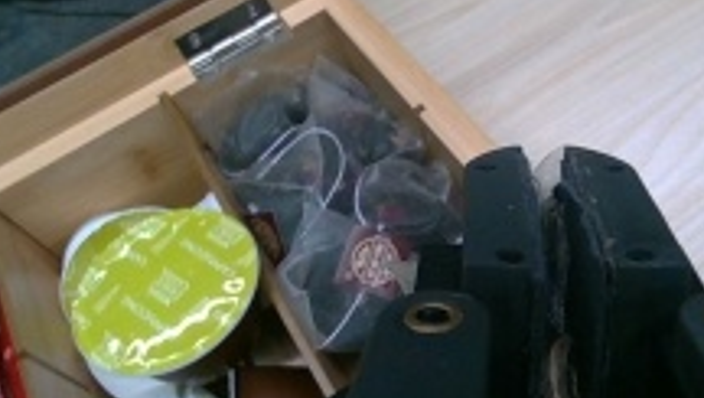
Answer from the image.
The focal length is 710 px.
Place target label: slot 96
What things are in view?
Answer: A wooden box with a divider, a green-lidded capsule, clear tea bags with strings, and a black gripper.
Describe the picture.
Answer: A black gripper is held over an open wooden box whose compartments hold a capsule with a shiny green lid and several see-through tea bags.
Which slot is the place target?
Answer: Slot 96
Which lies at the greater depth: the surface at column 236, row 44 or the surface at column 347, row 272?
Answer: the surface at column 236, row 44
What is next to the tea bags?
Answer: The green-lidded capsule is next to them, on the other side of a wooden divider.
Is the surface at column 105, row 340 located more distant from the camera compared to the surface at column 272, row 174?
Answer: no
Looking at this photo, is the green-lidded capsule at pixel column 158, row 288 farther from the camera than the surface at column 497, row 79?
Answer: no
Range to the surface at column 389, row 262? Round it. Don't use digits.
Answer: nine inches
